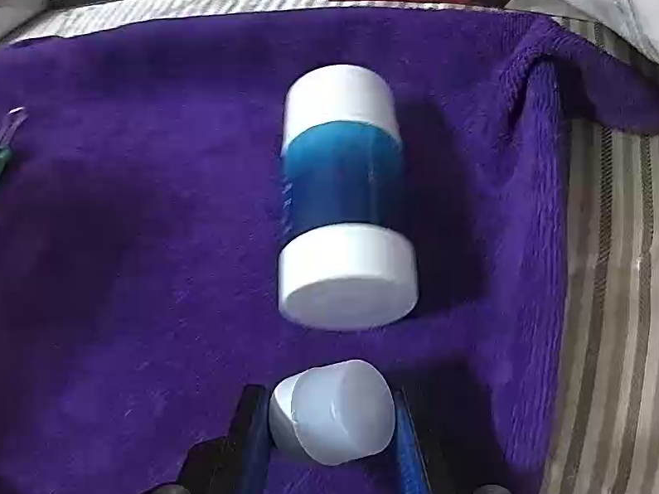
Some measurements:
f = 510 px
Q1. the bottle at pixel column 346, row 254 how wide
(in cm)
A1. Around 3.3 cm across.

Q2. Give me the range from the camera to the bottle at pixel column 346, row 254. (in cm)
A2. 12.1 cm.

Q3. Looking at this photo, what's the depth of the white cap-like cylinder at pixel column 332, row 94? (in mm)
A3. It's about 146 mm away.

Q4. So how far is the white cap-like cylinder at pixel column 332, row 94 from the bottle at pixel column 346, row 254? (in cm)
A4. Estimated: 5.5 cm.

